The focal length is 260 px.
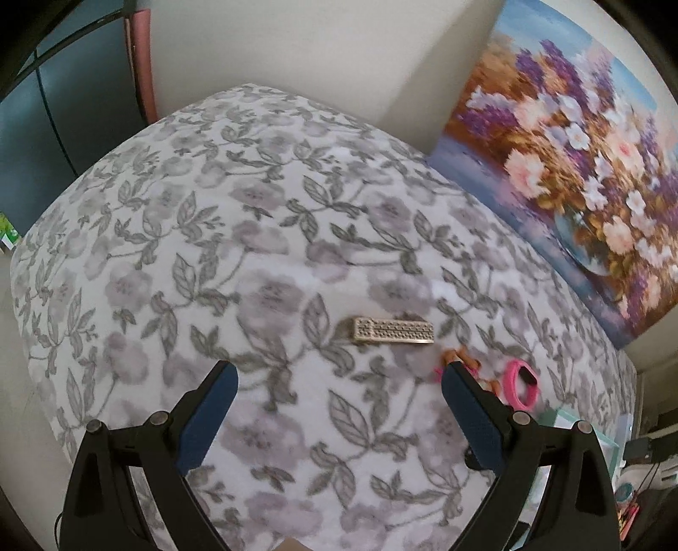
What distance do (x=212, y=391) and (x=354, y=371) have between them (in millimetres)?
158

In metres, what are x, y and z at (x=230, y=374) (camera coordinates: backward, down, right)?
(-0.105, 0.037, -0.048)

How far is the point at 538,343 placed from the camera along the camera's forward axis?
271mm

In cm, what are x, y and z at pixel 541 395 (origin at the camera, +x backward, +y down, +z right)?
(-23.9, 13.5, 26.3)

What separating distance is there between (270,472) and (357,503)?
0.264ft

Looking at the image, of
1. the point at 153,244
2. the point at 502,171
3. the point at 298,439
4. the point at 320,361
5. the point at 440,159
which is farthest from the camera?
the point at 440,159

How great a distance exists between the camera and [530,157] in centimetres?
27.7

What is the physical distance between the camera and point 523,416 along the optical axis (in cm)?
6.4

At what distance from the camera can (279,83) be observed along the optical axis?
47.3 cm

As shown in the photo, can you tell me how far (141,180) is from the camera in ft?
0.940

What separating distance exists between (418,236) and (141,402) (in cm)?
35.7

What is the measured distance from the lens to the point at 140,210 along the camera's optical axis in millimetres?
264

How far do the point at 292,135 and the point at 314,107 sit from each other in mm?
138

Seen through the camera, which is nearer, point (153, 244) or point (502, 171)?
point (153, 244)

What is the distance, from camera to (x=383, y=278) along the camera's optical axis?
0.272 metres

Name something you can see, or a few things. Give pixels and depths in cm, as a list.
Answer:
- grey-and-lilac floral tablecloth (271, 263): 25.9 cm
- pink plastic wristband (522, 384): 24.3 cm
- beige perforated metal bar (393, 331): 23.4 cm

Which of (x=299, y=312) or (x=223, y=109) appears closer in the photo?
(x=299, y=312)

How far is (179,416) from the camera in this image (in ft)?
0.221
